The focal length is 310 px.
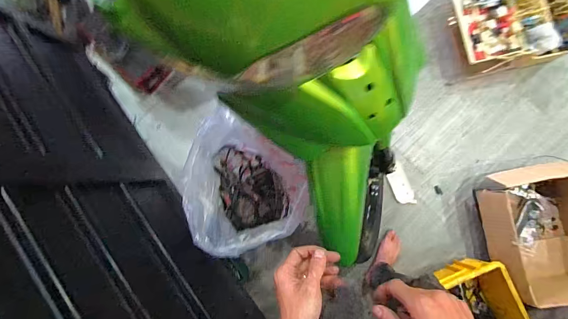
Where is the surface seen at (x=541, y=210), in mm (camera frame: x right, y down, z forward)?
(925, 183, 1128)

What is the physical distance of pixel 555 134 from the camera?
1.203 metres

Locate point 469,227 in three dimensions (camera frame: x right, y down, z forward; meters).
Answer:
(0.701, 0.257, 1.187)

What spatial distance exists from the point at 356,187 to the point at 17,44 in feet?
3.370

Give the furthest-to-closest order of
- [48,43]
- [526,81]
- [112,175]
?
[526,81] → [48,43] → [112,175]

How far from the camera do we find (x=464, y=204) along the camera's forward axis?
119.7cm

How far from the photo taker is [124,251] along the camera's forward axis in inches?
29.41

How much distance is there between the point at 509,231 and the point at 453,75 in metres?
0.606

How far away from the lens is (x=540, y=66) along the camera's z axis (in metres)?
1.176

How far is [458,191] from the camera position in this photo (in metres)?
1.207

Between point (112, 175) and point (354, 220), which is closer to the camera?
point (354, 220)

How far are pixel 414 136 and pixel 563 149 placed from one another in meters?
0.558

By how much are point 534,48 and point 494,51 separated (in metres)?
0.116

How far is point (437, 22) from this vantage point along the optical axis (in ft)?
3.974

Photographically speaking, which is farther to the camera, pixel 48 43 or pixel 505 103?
pixel 505 103

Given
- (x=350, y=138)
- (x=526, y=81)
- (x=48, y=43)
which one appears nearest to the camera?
(x=350, y=138)

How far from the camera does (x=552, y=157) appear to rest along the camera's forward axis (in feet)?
3.860

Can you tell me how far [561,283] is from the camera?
101.7 centimetres

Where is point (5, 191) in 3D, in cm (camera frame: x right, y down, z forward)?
(-50.8, 5.8, 57.4)

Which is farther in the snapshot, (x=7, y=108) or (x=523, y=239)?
(x=523, y=239)

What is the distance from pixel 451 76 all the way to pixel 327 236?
937 millimetres

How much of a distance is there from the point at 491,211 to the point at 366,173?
24.98 inches

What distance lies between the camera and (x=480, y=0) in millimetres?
1016
